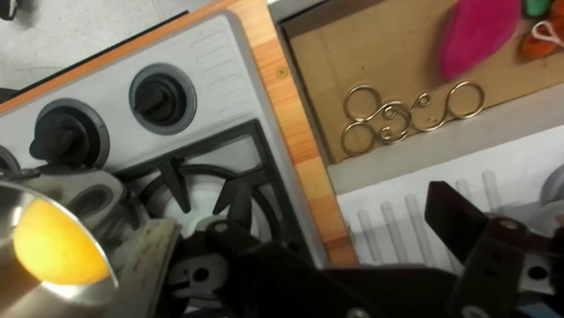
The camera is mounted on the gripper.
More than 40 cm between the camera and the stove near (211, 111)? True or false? False.
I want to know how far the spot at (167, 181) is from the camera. Roughly 22.3 cm.
